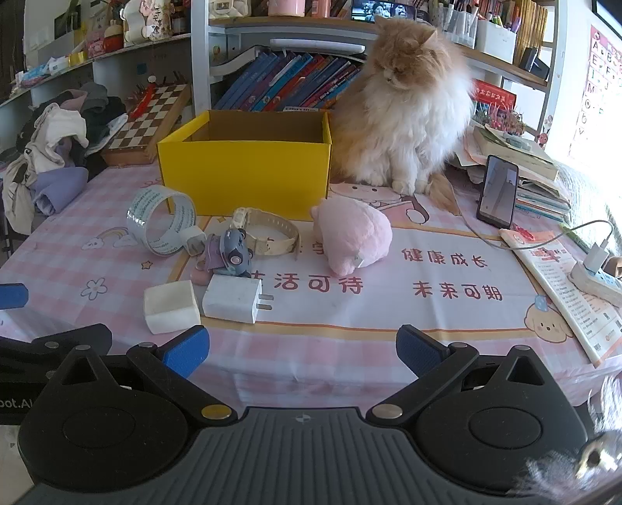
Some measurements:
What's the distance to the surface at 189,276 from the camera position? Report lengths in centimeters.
31.9
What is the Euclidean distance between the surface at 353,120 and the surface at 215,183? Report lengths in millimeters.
253
